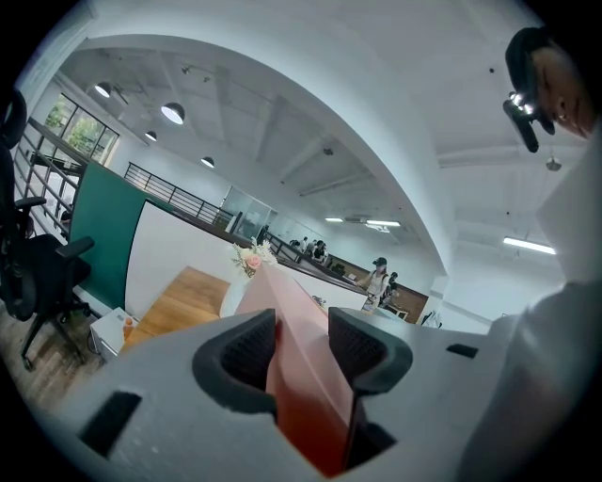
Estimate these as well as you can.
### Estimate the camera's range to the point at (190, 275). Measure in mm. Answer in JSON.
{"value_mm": 578}

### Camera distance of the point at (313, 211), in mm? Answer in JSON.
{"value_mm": 6072}

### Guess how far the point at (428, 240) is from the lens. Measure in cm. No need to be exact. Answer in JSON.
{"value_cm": 189}

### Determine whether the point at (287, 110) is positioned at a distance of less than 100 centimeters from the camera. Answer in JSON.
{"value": false}

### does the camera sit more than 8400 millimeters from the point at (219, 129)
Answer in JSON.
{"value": false}

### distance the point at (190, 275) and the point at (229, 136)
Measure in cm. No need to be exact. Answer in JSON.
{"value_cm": 553}

